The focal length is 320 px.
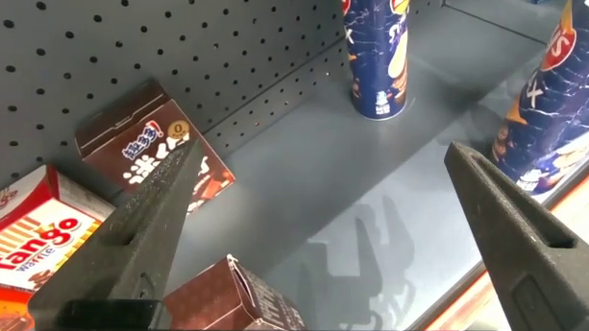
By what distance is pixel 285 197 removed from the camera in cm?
36.5

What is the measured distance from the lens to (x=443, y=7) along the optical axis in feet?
1.588

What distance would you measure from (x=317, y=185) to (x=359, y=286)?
120mm

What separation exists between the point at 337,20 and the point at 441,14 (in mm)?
191

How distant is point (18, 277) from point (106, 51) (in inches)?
8.67

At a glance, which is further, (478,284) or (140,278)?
(478,284)

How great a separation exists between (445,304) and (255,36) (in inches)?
12.67

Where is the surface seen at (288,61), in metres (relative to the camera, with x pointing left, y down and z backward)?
(0.007, -0.126, -0.383)

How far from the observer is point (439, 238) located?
30.1 cm

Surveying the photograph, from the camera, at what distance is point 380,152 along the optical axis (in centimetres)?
36.9

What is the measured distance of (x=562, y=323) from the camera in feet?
0.213

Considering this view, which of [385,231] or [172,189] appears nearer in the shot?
[172,189]

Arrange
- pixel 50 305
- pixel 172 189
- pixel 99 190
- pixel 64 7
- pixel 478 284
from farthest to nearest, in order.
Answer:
pixel 99 190
pixel 478 284
pixel 64 7
pixel 172 189
pixel 50 305

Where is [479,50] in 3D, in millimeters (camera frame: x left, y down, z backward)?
(-255, -158, -425)

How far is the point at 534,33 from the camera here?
17.06 inches

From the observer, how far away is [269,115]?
0.416 metres

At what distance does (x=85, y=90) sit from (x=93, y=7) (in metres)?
0.070

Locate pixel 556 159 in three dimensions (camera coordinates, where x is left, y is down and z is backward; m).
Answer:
(-0.231, -0.005, -0.270)

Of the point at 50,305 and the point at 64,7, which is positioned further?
the point at 64,7

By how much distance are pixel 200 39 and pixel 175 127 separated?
3.48 inches

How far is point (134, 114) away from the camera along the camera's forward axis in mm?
279

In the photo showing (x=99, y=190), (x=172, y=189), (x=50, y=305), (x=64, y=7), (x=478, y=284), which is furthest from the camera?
(x=99, y=190)

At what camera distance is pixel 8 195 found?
10.73 inches
